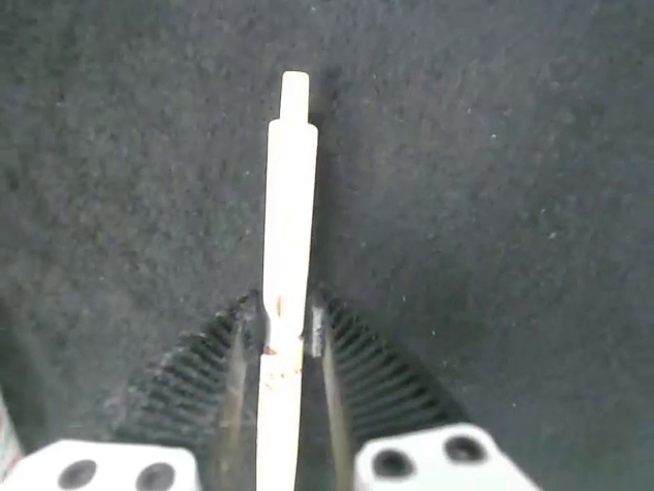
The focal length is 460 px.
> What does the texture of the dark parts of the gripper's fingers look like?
They have rows of narrow, parallel ridges.
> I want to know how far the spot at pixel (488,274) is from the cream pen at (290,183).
approximately 6.6 cm
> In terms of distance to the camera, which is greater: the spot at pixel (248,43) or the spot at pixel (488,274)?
the spot at pixel (488,274)
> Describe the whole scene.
A pale, slim pen-like object lies on a dark, speckled surface, pointing up the picture. Two ridged black gripper fingers with white parts at their bases reach in from the bottom, one on each side of it.
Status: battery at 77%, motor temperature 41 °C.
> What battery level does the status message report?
77%
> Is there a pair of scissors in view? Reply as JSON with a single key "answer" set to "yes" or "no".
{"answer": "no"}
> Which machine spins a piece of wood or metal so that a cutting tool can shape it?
A lathe
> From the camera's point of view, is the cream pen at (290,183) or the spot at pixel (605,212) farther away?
the spot at pixel (605,212)
